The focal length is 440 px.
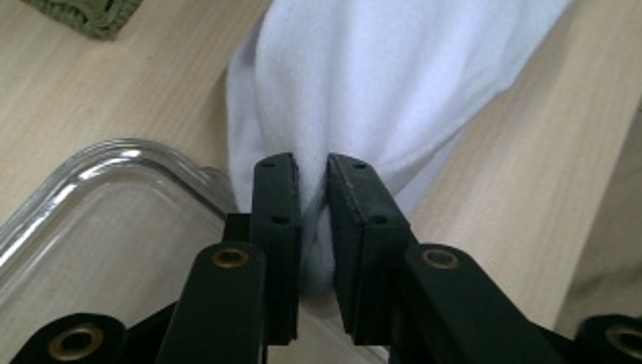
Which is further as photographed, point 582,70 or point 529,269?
point 582,70

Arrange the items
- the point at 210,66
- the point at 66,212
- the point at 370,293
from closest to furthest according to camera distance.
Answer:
the point at 370,293
the point at 66,212
the point at 210,66

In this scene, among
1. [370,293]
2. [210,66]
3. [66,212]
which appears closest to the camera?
[370,293]

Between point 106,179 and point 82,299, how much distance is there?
39 mm

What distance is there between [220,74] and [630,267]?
0.608 ft

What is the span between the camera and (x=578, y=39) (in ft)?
0.580

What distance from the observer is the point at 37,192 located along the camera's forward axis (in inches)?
5.32

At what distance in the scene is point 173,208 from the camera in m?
0.139

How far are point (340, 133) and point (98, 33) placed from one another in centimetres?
10.1

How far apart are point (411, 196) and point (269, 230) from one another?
0.075m

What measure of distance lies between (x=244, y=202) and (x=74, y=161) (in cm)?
6.0

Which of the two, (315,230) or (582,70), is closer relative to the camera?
(315,230)

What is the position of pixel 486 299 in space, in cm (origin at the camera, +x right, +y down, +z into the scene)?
(2.4, 1.7, 6.6)

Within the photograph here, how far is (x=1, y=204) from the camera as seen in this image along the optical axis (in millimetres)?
133

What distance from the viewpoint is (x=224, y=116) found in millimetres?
150

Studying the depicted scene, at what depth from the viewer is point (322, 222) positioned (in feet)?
0.333

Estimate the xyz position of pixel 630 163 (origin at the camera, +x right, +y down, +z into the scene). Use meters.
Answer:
(0.137, -0.008, 0.209)

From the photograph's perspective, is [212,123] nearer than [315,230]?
No

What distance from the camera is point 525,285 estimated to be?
148 millimetres

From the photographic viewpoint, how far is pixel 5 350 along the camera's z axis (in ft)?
0.400

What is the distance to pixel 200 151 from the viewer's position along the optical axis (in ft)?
0.480

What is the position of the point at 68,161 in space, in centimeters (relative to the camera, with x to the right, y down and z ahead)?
(-8.4, -0.7, 13.8)

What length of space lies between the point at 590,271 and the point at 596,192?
0.160ft
